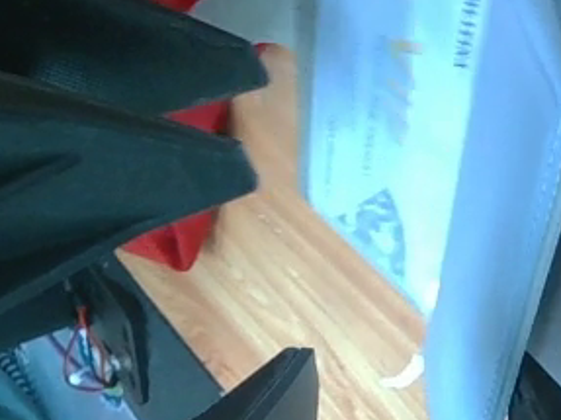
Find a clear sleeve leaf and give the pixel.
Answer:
(507, 184)

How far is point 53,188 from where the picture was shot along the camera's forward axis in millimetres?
185

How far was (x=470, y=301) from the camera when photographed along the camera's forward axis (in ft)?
0.474

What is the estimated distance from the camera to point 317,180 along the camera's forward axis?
0.231 m

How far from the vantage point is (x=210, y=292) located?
366mm

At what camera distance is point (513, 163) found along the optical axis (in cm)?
12.7

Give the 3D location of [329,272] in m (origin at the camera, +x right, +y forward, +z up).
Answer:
(0.016, 0.265, -0.020)

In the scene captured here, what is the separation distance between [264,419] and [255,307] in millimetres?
220

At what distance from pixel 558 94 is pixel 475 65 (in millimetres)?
51

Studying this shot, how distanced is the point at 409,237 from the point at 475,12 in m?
0.061

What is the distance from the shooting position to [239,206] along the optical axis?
1.017 ft

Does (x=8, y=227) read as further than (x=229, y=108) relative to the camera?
No

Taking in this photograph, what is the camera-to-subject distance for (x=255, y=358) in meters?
0.344

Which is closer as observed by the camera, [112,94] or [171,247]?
[112,94]

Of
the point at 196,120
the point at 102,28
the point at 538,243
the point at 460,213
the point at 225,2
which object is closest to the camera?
the point at 538,243

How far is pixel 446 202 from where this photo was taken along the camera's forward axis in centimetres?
18.2

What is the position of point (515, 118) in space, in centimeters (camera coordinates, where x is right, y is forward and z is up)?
(3.7, 13.1, 1.5)

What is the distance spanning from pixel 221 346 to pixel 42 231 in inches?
7.51
